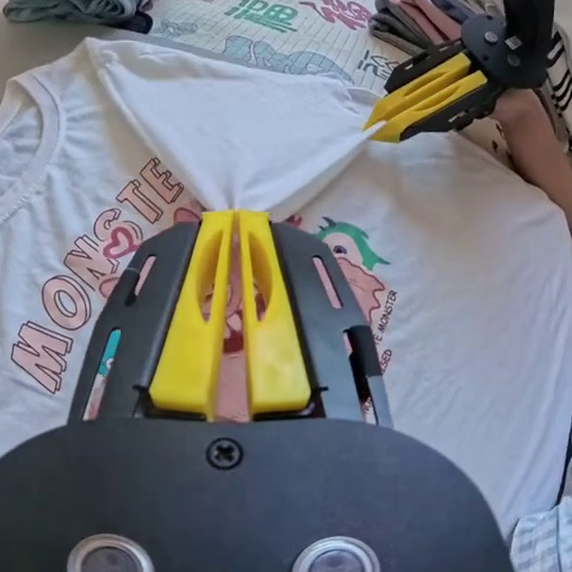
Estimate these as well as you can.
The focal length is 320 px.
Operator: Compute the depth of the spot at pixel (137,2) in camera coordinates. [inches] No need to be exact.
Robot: 12
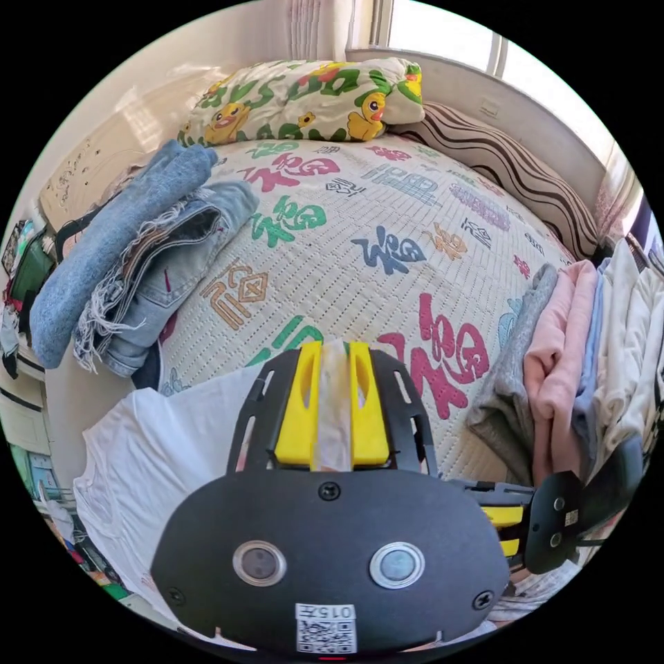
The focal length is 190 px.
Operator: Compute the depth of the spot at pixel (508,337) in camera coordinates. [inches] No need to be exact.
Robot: 9
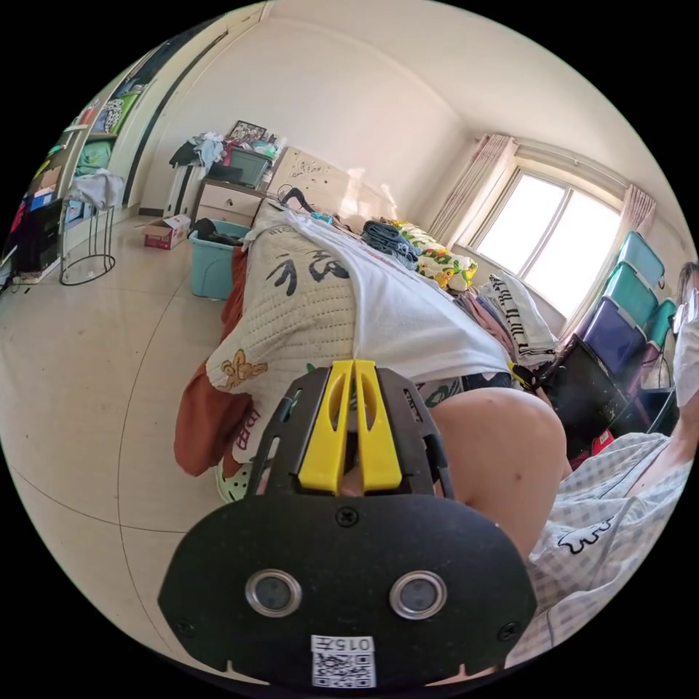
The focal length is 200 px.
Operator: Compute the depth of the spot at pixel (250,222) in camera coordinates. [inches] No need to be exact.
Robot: 64
